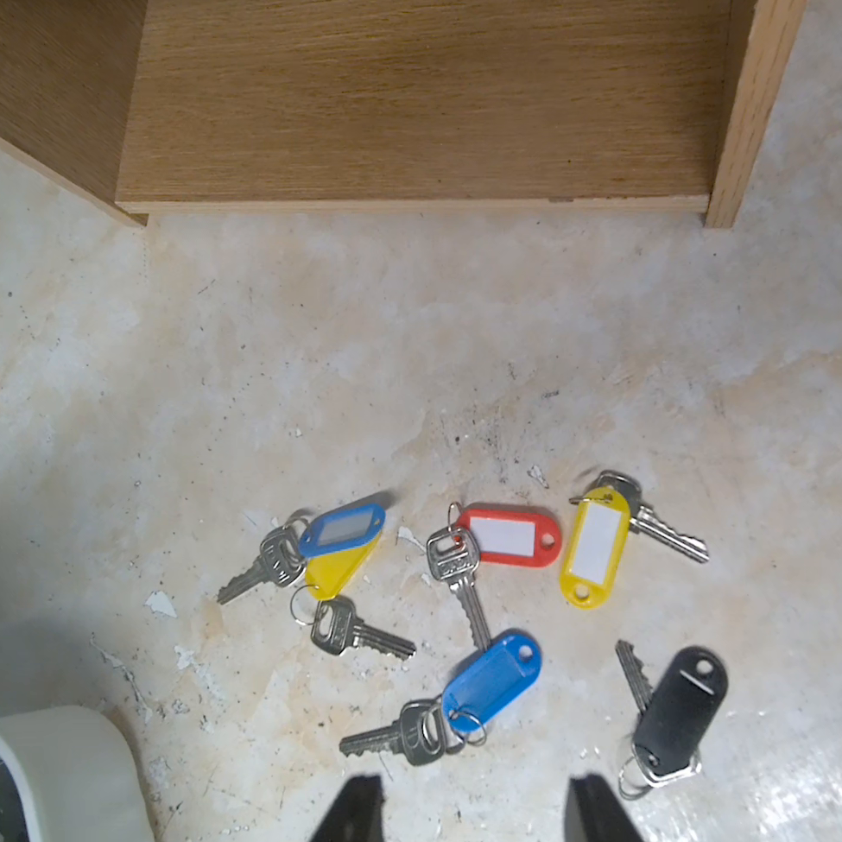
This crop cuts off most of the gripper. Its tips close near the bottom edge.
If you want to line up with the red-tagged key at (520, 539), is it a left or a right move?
right
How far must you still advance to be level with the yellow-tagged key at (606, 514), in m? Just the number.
0.152
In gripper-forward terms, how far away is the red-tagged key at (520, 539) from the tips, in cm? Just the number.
15.6
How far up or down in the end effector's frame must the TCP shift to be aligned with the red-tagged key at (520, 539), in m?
down by 0.048
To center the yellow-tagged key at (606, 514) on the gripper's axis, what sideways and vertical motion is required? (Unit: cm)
right by 6.5 / down by 3.3
